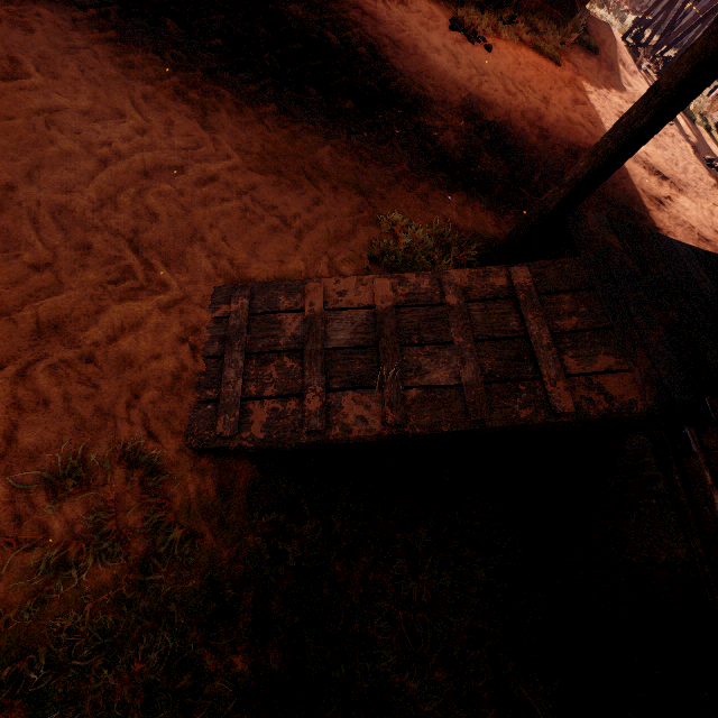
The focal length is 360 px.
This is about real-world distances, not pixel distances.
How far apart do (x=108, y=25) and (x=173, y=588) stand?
4430 millimetres

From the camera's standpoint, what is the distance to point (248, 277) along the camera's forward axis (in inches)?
98.7

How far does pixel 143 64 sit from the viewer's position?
3.07m

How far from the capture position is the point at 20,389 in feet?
5.75

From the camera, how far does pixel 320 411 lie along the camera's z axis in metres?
1.94

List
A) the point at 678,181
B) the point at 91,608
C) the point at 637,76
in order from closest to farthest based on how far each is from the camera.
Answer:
the point at 91,608 → the point at 678,181 → the point at 637,76

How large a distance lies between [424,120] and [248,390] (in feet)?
13.8

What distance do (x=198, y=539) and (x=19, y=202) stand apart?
7.36 feet

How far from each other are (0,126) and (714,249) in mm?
9152

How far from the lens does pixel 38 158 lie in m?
2.33

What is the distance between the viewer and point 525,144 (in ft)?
17.1

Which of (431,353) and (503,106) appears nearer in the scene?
(431,353)

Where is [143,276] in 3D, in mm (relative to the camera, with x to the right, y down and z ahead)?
(-1331, -508, 2213)

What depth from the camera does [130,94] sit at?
112 inches

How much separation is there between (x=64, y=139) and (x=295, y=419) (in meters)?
2.52

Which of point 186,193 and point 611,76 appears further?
point 611,76

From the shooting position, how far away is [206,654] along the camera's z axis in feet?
5.17

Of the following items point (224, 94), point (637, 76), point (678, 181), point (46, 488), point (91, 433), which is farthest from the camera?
point (637, 76)

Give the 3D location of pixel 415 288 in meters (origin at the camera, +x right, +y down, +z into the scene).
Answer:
(0.36, -0.45, 2.29)

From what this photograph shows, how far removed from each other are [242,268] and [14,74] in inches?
84.6

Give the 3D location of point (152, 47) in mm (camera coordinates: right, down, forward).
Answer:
(-1848, -2779, 3205)

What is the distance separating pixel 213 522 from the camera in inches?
70.9

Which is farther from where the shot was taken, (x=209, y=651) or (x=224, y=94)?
(x=224, y=94)
